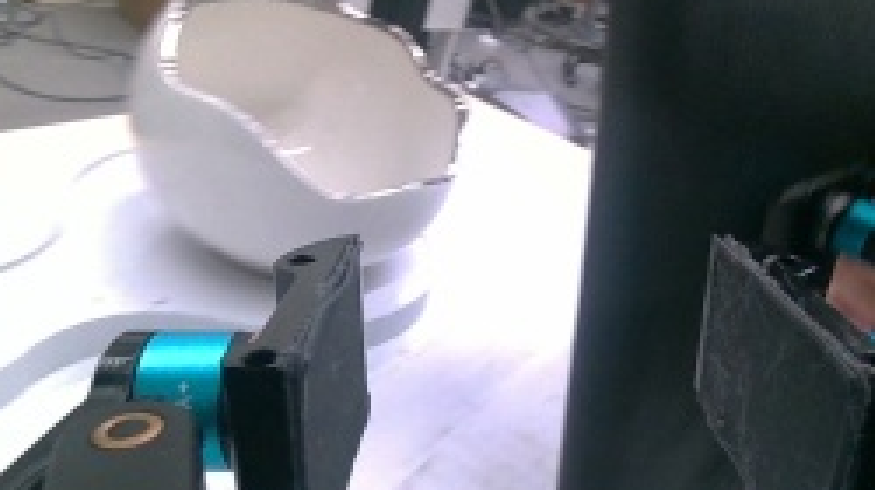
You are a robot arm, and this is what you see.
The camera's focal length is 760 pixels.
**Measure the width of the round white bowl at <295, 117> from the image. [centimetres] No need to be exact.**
Approximately 12 cm.

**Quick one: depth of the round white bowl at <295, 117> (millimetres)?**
Approximately 361 mm.

